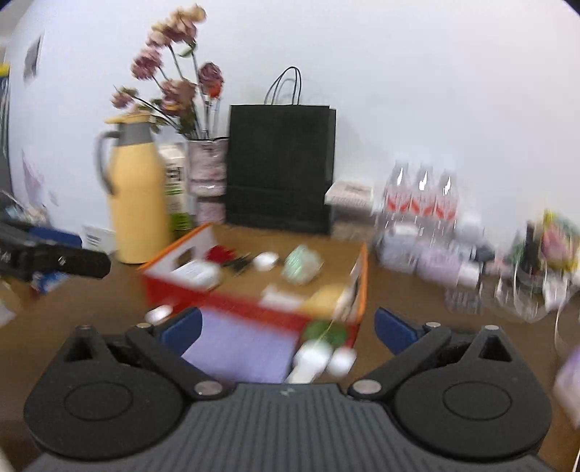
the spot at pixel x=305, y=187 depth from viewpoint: 58.5 cm
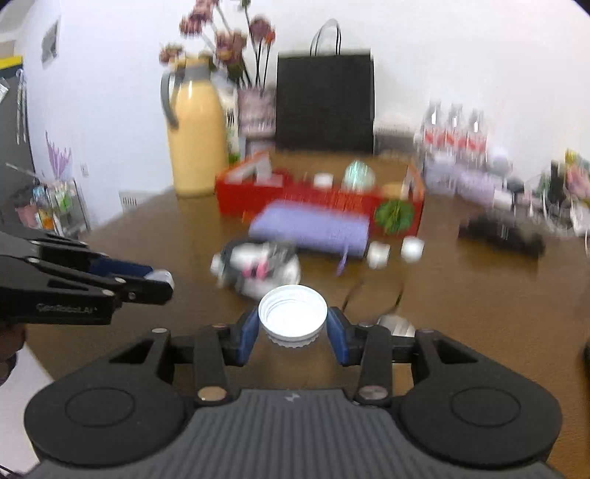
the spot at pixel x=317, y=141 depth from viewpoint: 66.8 cm
